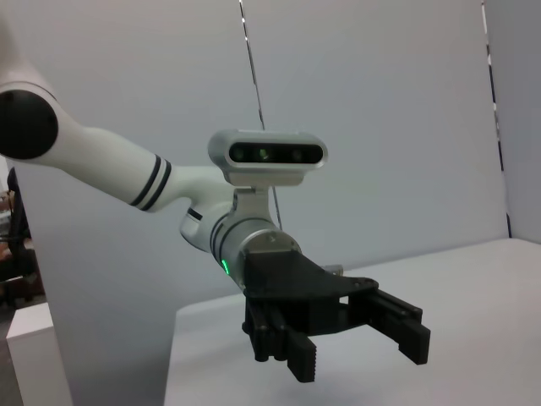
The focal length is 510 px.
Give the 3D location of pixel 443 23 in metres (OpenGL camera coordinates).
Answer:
(0.281, 0.305, -0.869)

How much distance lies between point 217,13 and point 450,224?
0.54m

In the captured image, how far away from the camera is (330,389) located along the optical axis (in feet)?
1.62

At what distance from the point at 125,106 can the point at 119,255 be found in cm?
24.0

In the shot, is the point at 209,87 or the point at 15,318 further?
the point at 15,318

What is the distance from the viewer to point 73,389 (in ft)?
2.81

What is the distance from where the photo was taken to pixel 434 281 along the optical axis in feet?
2.48

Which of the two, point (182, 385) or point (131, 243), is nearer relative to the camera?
point (182, 385)

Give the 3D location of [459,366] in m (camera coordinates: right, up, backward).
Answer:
(0.175, -0.155, -0.493)

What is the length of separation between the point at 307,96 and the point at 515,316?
464mm

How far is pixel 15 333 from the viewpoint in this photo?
5.230 feet

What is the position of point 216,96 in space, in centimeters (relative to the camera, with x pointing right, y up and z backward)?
(-9.7, 17.6, -83.7)

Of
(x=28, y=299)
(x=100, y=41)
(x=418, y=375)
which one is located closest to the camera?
(x=418, y=375)

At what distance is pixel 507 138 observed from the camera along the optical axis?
2.890 feet

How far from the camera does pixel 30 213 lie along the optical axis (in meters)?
0.81

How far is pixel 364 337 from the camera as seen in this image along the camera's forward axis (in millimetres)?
597

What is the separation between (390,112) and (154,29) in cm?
41.0

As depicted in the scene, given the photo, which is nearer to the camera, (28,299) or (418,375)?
(418,375)

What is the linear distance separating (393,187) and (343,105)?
0.547 feet

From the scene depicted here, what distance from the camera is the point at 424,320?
61.8cm

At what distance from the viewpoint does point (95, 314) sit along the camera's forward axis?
0.85 metres

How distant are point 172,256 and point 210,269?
0.218 feet

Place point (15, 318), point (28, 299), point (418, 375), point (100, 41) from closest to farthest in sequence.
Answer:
1. point (418, 375)
2. point (100, 41)
3. point (15, 318)
4. point (28, 299)
